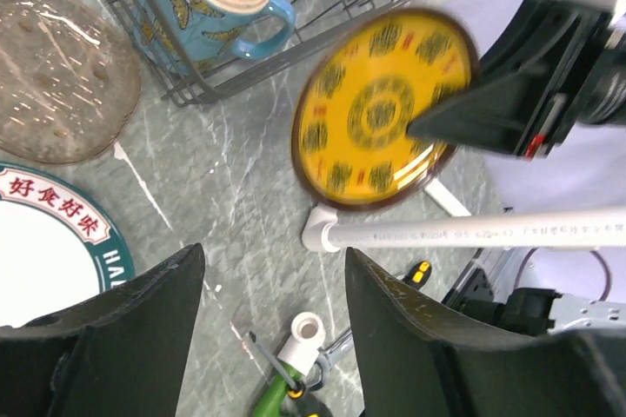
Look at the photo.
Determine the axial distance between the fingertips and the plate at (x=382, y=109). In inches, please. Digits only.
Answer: 5.7
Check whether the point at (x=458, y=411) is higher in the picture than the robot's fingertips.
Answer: no
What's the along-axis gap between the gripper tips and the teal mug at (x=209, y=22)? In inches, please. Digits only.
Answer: 8.1
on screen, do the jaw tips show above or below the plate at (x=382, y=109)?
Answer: below
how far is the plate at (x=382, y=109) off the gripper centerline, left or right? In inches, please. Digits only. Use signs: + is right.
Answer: +2.8
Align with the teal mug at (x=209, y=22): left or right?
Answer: left
